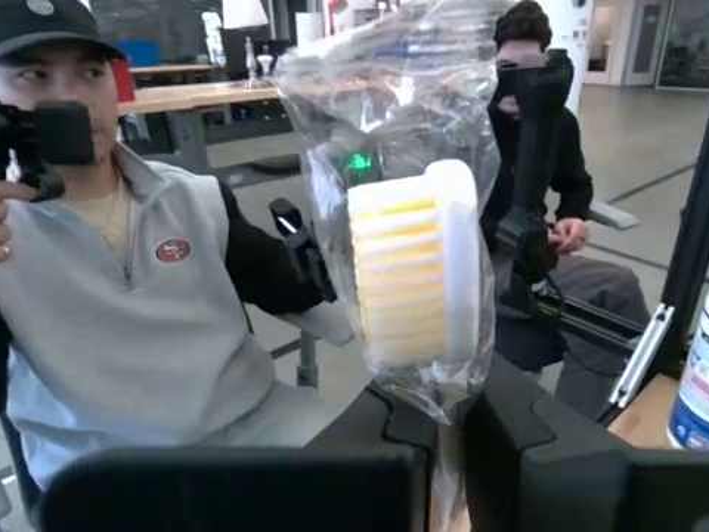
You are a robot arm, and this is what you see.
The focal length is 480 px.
Pixel (185, 207): how much farther than pixel (473, 370)?
=> 30.6 inches
What is the distance between the camera and pixel (132, 107)?
=> 86.8 inches
I want to know how far pixel (49, 231) is from the camera.
=> 28.5 inches
Out of pixel (123, 99) and pixel (402, 340), which one is the farther away?
=> pixel (123, 99)
From where this photo was taken, how far away is pixel (45, 349)?
=> 27.9 inches
